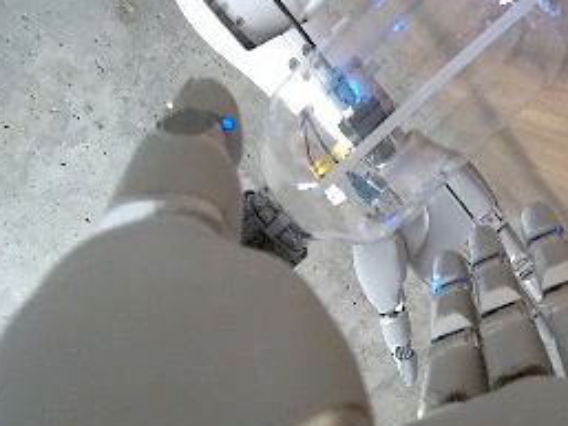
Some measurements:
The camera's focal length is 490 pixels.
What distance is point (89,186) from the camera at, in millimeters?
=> 870 mm.
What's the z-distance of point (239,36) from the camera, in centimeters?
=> 35.4 cm.
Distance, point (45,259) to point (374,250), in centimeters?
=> 69.4 cm.
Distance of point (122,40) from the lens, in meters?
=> 0.811 m.
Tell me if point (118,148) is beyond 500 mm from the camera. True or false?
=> True.
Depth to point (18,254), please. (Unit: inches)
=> 35.8 in.
